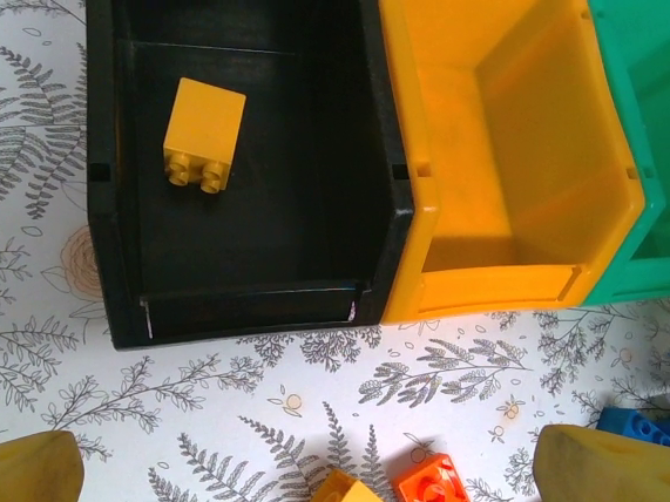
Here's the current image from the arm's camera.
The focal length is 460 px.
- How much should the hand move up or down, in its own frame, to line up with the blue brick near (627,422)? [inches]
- 4.4 inches down
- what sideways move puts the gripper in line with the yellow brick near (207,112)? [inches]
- 1.8 inches to the left
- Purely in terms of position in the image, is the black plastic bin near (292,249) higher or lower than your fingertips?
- higher
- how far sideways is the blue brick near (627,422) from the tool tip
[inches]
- 7.2 inches to the right
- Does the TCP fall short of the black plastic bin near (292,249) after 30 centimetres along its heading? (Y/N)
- N
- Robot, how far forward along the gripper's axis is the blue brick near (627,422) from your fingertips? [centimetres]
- around 12.6 centimetres
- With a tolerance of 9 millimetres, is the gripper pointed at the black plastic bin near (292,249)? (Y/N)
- N
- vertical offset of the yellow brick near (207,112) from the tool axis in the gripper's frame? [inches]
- 2.0 inches up
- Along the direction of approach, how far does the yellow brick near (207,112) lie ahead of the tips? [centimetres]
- around 15.9 centimetres
